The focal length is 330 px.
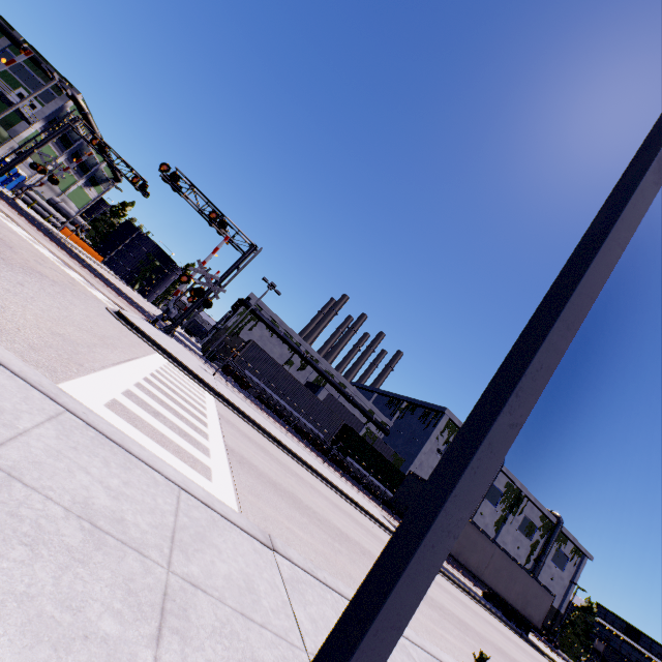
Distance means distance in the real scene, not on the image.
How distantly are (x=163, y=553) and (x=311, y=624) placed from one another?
151 cm

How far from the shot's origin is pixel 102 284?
2192 cm

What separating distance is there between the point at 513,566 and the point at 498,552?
1928 mm

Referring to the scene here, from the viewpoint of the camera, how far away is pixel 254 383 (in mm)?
30141

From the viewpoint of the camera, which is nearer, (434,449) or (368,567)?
(368,567)

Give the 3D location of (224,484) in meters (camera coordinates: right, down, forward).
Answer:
(-1.70, 2.46, 5.30)

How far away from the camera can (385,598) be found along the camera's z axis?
1419mm

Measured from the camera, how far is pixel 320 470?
17719mm

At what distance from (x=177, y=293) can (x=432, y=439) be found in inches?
1525

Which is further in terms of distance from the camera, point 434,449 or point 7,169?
point 434,449

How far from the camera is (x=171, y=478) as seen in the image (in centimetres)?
326

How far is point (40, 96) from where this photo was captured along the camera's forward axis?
41.3 meters

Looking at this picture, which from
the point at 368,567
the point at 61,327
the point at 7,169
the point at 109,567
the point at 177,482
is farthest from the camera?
the point at 7,169

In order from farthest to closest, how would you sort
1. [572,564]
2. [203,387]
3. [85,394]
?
[572,564] → [203,387] → [85,394]

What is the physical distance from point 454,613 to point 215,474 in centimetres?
1061

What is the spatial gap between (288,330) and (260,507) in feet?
143

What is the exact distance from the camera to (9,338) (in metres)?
4.13

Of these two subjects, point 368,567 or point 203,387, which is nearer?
point 368,567

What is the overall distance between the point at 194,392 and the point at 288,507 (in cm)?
601

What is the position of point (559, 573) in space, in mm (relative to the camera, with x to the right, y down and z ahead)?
(38157, 40579, 55375)

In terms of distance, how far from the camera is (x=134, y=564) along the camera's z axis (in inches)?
76.3

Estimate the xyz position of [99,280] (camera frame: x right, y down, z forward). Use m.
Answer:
(-16.13, -3.50, 23.09)

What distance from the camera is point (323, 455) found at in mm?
32531
